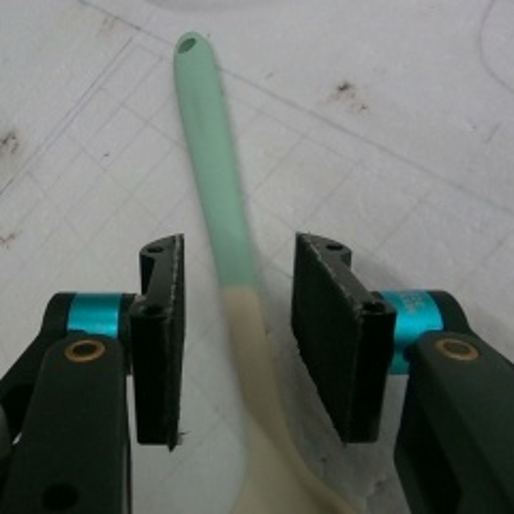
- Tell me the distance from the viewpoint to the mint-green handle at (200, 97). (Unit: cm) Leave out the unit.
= 16.2
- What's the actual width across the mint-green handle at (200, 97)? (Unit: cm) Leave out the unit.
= 1.4
